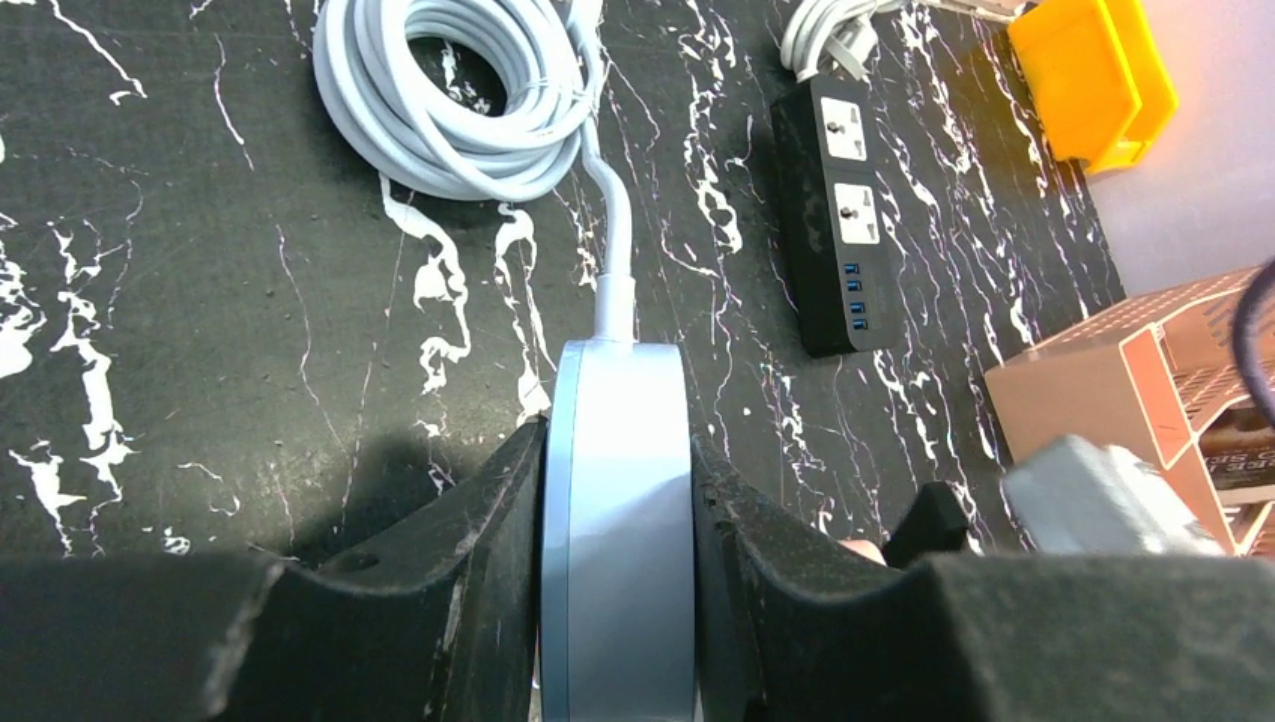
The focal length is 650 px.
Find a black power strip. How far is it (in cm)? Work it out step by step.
Position in the image: (842, 282)
Edges: (816, 75), (850, 350)
Size in pixels = √((850 - 816)² + (350 - 75)²) = 277 px
Physical size ≈ 15.5 cm
Depth = focal length · physical size / size in pixels = 650 · 15.5 / 277 = 36.4 cm
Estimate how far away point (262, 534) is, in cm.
21.3
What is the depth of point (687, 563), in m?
0.12
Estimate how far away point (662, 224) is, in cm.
34.0
